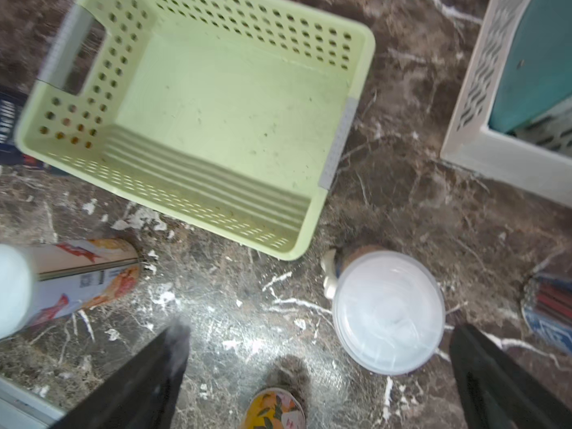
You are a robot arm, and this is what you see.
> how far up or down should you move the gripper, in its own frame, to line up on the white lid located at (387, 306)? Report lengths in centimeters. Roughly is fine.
Down 4 centimeters.
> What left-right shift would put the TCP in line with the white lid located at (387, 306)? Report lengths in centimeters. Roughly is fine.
Right 4 centimeters.
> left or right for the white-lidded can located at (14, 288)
Left.
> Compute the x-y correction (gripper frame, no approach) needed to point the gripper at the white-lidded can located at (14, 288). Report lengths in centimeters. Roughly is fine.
Left 22 centimeters, down 6 centimeters.
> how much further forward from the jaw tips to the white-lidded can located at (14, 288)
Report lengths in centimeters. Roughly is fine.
8 centimeters.
